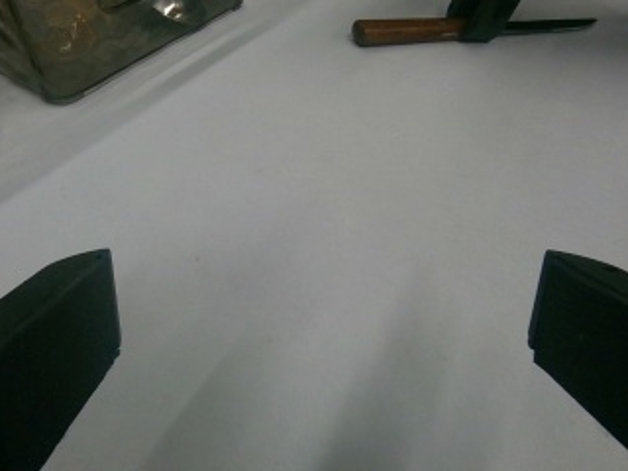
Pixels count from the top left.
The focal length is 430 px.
Find the distance between the point at (218, 234) and the point at (615, 140). Report lengths in centimeters. Tell me briefly. It comes to 22.6 cm.
Please estimate how far the point at (140, 240) lies from the point at (216, 83). Report lengths in centimeters. Tell me briefly. ~10.6 cm
Which one's further back, the point at (458, 81) or the point at (140, 240)? Tell me briefly. The point at (458, 81) is further.
Tell me the distance from the viewpoint to the point at (615, 140). Report lengths in centimeters. Tell me briefly. 24.6 cm.
I'd like the distance from the camera to the point at (216, 83). Report lengths in centimeters. Tell me briefly. The depth is 22.1 cm.
Tell me how far into the scene the point at (218, 234) sits, measured from the camera. Report lengths in centimeters. Tell me briefly. About 16.1 cm.
Distance of the point at (354, 118) from the lens (centimeters)? Tell me briefly. The camera is 22.1 cm from the point at (354, 118).
